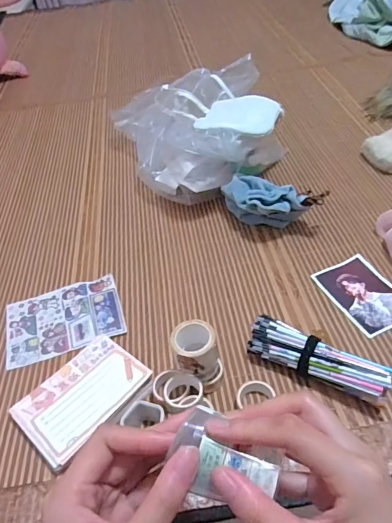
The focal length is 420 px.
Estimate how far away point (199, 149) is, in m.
0.647
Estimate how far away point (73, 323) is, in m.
0.498
